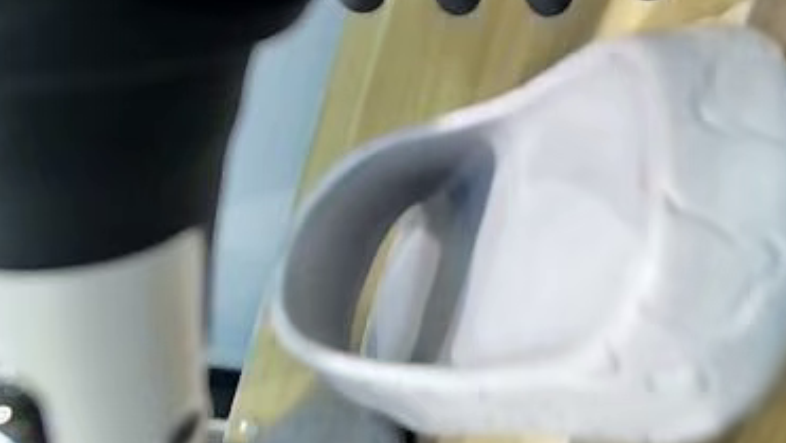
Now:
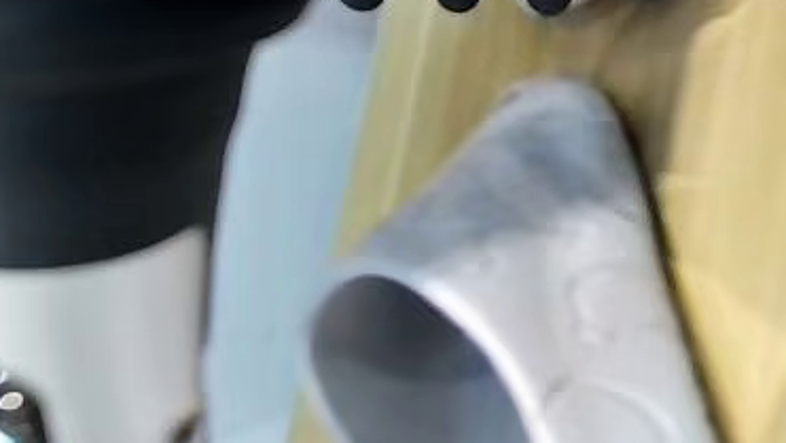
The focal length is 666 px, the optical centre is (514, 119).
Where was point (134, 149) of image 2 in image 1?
on the gripper
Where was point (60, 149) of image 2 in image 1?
on the gripper
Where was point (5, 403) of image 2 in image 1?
on the gripper
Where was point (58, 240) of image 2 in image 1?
on the gripper
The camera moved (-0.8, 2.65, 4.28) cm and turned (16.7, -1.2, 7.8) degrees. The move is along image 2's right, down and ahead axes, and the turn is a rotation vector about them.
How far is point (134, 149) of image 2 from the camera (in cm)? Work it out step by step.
Match in image 1: it moves with the camera, so can't triangulate
Estimated depth ≈ 5.7 cm
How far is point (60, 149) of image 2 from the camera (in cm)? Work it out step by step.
Match in image 1: it moves with the camera, so can't triangulate
Estimated depth ≈ 5.4 cm
